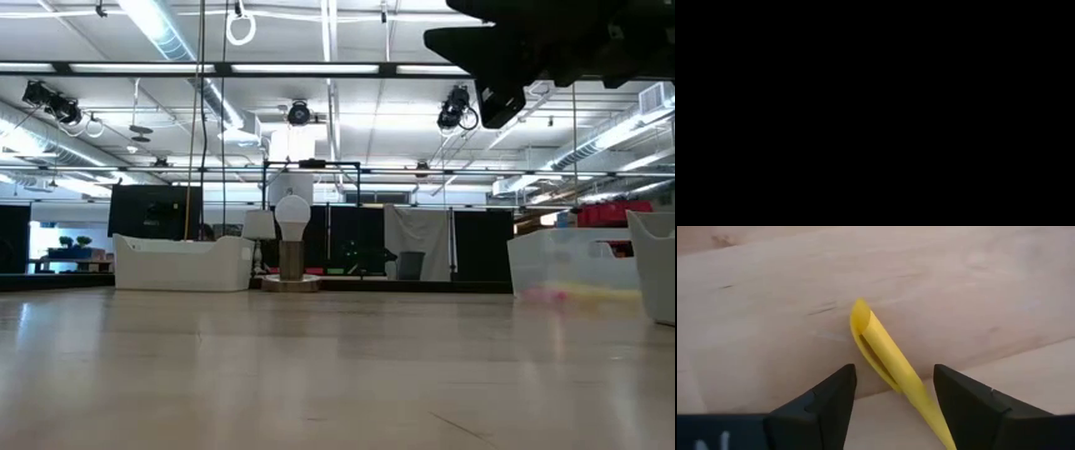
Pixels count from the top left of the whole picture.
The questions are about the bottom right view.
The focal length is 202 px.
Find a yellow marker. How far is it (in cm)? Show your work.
Pixel: (889, 359)
Opposite edges: (889, 386), (913, 369)
Apparent size = sqrt((913 - 889)^2 + (386 - 369)^2) = 29 px
True size ≈ 1.5 cm
Depth = focal length * true size / apparent size = 202 * 1.5 / 29 = 10.4 cm
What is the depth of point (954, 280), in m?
0.106
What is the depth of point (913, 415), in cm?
11.0
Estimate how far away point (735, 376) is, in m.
0.097
